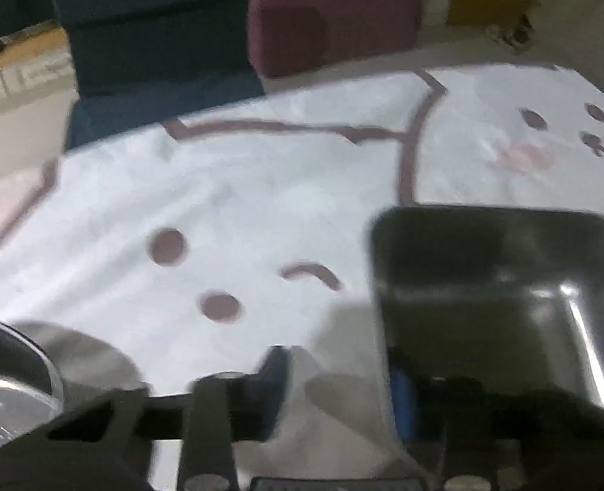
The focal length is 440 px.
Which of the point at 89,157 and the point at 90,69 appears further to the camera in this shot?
the point at 90,69

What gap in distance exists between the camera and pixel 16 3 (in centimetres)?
125.2

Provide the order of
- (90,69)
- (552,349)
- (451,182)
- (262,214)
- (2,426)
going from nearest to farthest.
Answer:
(2,426), (552,349), (262,214), (451,182), (90,69)

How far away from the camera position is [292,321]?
195 mm

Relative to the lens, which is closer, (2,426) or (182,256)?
(2,426)

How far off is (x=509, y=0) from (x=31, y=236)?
270.7 centimetres

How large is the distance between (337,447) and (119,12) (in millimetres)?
833

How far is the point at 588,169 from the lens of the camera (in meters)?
0.27

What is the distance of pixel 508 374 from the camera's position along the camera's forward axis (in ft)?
0.59

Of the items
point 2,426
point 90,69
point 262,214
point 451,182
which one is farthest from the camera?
point 90,69

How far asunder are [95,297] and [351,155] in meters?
0.16

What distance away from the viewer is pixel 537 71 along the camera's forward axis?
351 mm

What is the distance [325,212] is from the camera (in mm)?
233

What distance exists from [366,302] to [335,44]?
66.77 inches

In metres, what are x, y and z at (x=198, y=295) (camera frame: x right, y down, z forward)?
(-0.048, 0.023, 0.201)

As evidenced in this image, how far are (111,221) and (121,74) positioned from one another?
28.96 inches

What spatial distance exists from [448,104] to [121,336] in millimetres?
263

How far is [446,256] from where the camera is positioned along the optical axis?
7.43 inches

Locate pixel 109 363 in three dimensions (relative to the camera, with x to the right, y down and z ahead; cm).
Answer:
(-8.6, 5.1, 17.7)

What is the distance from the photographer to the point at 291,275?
209 mm

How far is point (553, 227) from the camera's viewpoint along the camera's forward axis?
7.06 inches

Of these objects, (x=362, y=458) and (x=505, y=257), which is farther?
(x=505, y=257)

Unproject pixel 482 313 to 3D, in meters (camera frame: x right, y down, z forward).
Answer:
(0.086, 0.032, 0.197)
